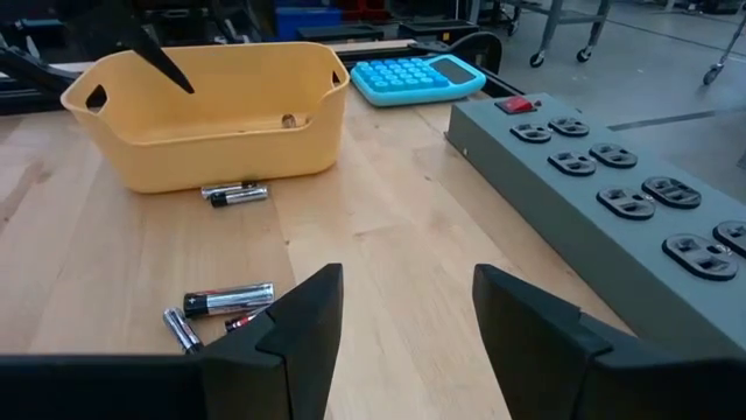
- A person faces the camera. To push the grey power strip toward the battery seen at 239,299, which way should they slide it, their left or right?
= right
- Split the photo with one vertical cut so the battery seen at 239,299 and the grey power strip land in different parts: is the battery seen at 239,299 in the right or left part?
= left
